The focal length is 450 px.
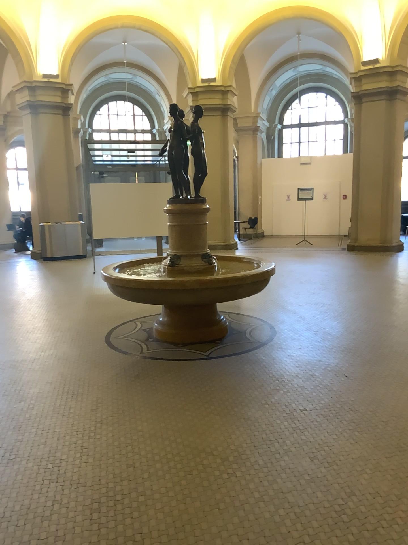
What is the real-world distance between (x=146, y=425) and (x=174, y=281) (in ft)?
5.23

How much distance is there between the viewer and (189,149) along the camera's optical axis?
16.0 ft

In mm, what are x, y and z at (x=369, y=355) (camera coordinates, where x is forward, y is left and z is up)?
(4270, -1578, -842)

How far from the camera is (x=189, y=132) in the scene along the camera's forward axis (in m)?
4.87

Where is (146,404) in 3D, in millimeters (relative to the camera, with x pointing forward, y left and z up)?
(3408, 427, -1041)

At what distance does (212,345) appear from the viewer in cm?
475

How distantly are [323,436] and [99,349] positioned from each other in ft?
8.42

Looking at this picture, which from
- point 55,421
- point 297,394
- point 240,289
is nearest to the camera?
point 55,421

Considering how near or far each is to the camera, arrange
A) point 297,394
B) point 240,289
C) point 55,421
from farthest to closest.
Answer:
point 240,289
point 297,394
point 55,421

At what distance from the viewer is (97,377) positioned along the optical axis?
12.9ft

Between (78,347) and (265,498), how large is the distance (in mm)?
2929

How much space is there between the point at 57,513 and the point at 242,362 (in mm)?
2297

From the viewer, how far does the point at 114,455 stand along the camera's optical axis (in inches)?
108

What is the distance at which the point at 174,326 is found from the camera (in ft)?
16.1

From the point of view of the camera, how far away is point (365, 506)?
224 centimetres

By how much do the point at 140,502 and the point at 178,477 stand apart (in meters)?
0.28

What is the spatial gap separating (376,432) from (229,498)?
1.16 m

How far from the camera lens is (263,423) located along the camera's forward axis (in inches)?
121

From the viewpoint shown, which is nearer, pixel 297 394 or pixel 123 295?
pixel 297 394

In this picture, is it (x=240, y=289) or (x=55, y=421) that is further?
(x=240, y=289)

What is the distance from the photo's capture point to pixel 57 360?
436 centimetres

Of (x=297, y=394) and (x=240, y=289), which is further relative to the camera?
(x=240, y=289)

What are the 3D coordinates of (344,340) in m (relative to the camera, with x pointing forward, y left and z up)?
(4.70, -1.47, -0.77)
